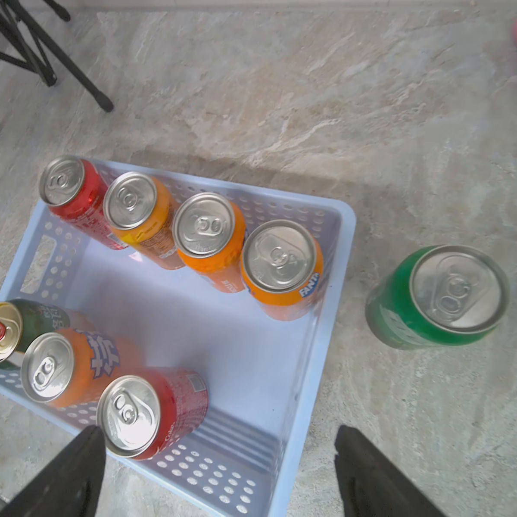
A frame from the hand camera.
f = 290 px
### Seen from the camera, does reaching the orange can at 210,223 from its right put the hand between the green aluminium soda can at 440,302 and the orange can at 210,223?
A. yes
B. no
A

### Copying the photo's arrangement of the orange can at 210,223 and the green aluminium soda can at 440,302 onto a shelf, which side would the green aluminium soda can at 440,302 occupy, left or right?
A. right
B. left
A

